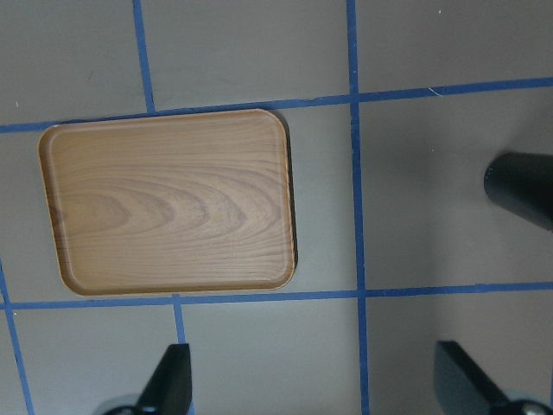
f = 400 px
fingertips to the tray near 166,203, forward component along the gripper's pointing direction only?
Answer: ~13.9 in
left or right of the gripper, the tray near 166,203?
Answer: left
